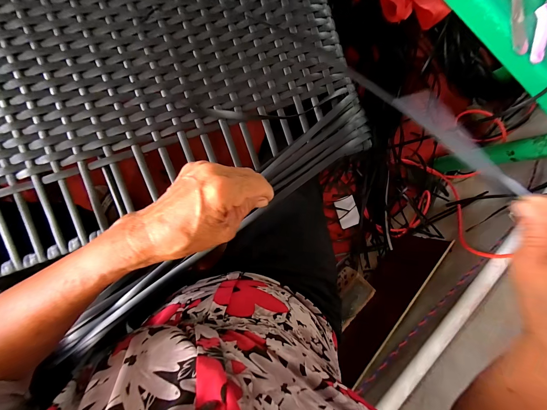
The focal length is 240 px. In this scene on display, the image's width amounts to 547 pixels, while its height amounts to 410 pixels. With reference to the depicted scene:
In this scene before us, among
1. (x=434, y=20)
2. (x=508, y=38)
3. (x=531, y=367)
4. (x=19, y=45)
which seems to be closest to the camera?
(x=531, y=367)

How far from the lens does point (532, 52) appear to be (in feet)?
1.229

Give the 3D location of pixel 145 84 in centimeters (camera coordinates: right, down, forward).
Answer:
(-15.6, -14.7, 28.8)

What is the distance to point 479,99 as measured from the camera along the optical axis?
0.902 m

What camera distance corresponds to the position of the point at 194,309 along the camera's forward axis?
30.4 centimetres

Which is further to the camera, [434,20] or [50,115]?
[434,20]

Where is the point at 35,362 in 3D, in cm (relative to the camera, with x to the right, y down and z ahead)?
(-22.2, 14.7, 22.0)

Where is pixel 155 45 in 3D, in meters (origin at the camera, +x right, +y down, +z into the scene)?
(-0.144, -0.195, 0.289)

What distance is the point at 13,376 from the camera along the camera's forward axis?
0.682 feet

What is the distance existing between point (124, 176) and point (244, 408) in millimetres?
269

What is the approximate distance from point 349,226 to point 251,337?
651 mm

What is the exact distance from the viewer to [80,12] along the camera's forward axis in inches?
10.89

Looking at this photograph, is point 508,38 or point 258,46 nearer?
point 258,46

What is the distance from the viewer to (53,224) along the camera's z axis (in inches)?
10.99

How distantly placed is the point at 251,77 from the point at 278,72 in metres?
0.037

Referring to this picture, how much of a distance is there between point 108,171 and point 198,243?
19.1cm

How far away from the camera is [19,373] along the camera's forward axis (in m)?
0.211

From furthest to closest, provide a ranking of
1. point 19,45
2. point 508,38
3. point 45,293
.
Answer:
point 508,38, point 19,45, point 45,293

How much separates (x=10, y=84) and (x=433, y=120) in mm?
1150

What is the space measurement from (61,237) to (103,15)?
26.9 cm

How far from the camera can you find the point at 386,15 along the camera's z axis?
2.435 feet

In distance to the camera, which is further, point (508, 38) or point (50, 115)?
point (508, 38)

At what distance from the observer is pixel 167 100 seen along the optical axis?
292 millimetres
